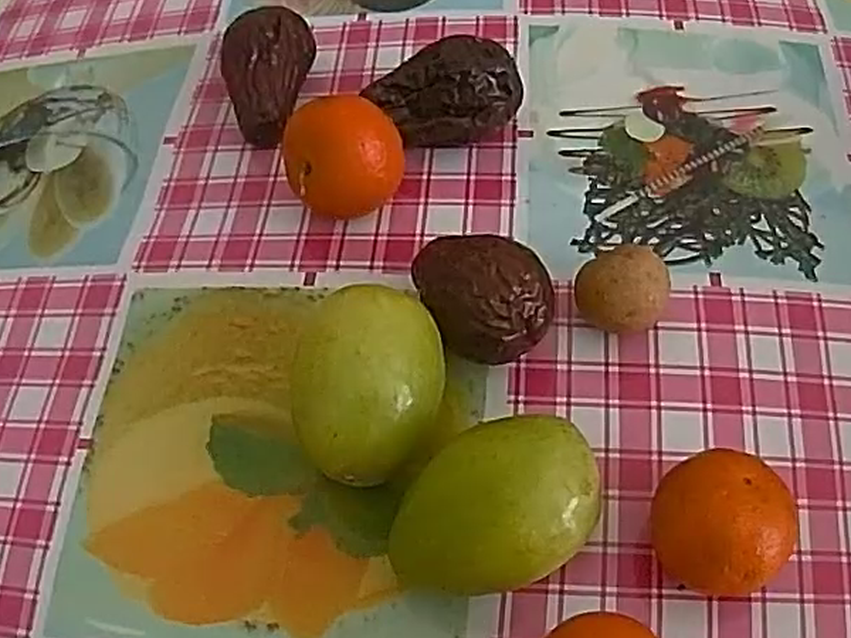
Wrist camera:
### If something struck the orange @ [721, 519] on its left as seen in the photo, would the orange @ [721, 519] move toward the edge or the middle of the frame?
The edge.

### If a hand at the photo's centre reaches for the orange @ [721, 519], does it go left or right?
Right.

### Sliding the small brown fruit @ [627, 282] away from the dark wrinkled fruit @ [485, 288]? Push it left or right, as the camera sees it?
Right.

### Turn this picture upside down. Is the small brown fruit @ [627, 282] then on the left or right of the dark wrinkled fruit @ [485, 288]?
Left.

